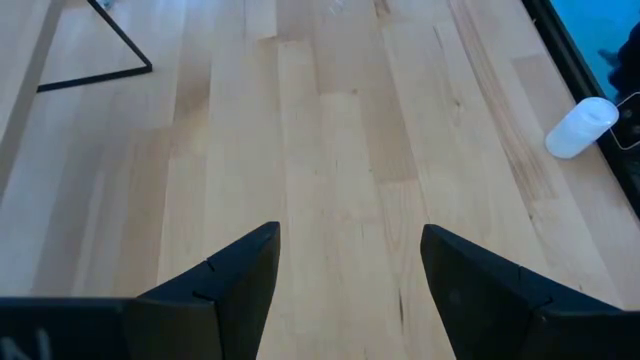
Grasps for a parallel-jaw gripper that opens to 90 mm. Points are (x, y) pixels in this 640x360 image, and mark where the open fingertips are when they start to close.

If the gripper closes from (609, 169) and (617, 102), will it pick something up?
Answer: No

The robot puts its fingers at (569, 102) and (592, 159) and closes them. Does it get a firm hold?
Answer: Yes

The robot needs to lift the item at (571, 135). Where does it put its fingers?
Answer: [[553, 112], [604, 148]]

